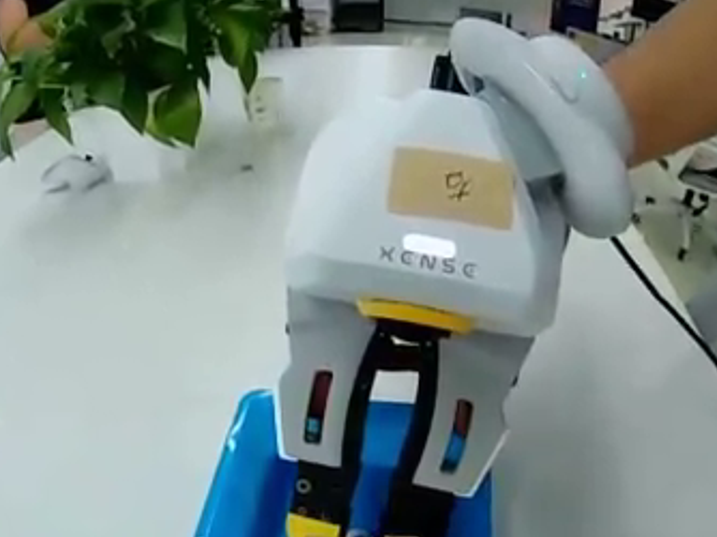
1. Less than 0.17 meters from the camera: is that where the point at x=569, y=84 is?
yes
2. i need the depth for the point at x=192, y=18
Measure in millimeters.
405 millimeters
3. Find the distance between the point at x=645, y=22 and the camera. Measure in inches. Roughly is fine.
146 inches
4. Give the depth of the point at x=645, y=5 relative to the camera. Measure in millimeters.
3573 millimeters
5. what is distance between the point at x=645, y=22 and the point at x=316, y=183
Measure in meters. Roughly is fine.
5.50 meters
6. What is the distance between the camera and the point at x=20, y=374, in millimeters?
289 millimeters
